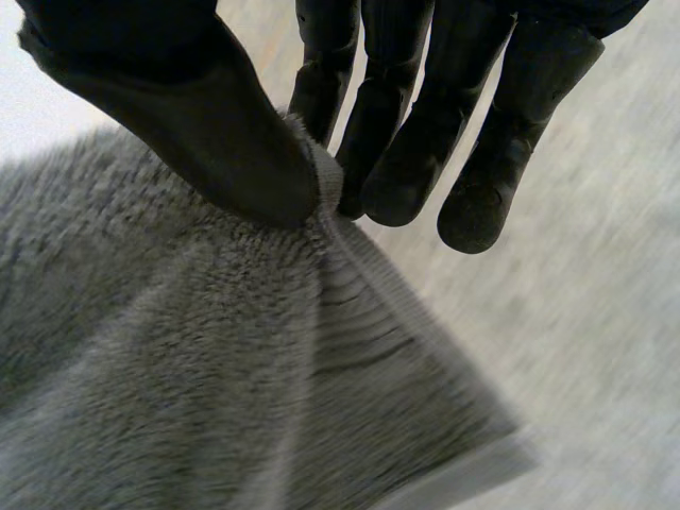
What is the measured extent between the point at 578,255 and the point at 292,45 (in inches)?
21.61

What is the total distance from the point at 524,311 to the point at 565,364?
2.84 inches

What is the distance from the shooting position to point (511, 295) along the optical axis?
50.6 centimetres

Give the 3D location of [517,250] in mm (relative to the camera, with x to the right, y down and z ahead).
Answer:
(222, -2, 511)

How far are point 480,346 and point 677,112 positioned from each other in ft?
1.136

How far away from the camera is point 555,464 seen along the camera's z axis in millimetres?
459

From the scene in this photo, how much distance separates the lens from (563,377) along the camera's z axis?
18.49 inches

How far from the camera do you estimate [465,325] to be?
52.3 centimetres

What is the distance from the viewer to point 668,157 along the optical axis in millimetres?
462

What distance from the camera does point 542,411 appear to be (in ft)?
1.551

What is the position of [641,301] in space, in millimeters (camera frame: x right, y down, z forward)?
(332, 54, 451)

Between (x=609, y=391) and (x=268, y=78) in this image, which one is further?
(x=268, y=78)

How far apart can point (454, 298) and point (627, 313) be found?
0.613 ft

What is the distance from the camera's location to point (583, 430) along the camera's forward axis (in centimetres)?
45.3

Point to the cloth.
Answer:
(191, 351)

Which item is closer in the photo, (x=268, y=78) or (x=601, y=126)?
(x=601, y=126)

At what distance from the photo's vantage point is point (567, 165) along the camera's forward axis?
0.503 meters

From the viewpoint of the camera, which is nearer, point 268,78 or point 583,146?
point 583,146
